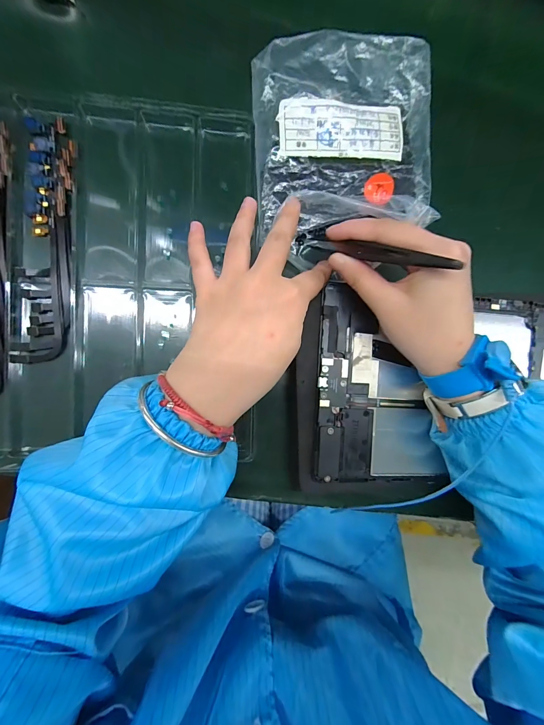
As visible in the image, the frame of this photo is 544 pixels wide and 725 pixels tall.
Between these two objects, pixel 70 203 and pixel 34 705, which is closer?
pixel 34 705

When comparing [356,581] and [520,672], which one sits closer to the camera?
[520,672]

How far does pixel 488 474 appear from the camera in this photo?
0.627 feet

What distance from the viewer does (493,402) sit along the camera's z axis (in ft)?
0.623

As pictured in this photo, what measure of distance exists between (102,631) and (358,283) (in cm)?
28.7

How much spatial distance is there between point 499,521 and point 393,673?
4.83 inches

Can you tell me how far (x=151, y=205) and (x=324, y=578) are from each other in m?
0.409

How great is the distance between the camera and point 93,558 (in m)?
0.175

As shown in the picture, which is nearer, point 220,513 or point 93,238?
point 93,238

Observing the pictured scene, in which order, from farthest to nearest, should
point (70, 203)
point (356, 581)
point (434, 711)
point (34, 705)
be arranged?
1. point (356, 581)
2. point (70, 203)
3. point (434, 711)
4. point (34, 705)

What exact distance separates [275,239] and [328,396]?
117 millimetres

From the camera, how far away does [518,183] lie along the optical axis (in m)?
0.297

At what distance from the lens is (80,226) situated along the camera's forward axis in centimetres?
22.3

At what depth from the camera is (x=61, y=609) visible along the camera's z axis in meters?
0.162

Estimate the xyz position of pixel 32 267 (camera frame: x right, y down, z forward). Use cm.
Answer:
(-17.0, -6.7, 21.9)

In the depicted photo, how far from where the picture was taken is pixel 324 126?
227 mm

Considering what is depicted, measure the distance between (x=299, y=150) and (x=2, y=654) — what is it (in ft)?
1.180

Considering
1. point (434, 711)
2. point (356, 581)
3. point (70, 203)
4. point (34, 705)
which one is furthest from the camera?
point (356, 581)

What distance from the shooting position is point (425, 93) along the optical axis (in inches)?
9.44

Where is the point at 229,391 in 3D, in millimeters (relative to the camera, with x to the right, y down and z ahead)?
(-23, 16, 171)

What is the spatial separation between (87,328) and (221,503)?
28.2 centimetres

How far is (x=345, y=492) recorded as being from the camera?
0.246m

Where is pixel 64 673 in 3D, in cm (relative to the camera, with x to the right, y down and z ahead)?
(-11.1, 16.7, 16.6)
